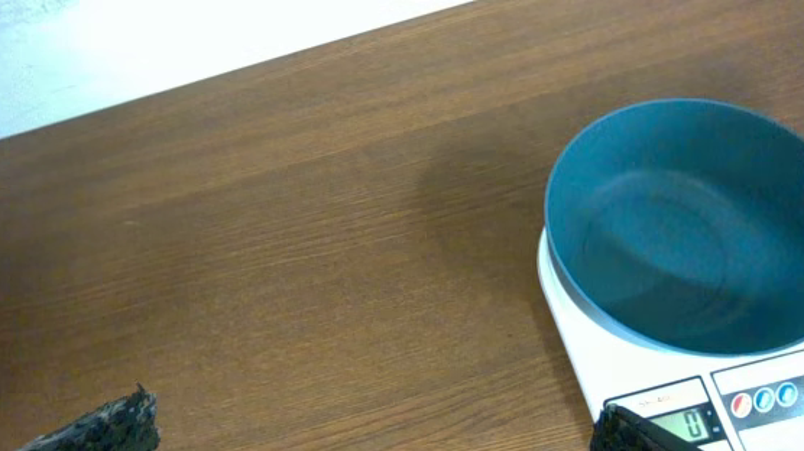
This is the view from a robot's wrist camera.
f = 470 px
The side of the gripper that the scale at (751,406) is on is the right.
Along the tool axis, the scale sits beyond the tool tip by 160 millimetres.
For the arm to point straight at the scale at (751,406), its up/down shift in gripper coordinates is 146 millimetres down.
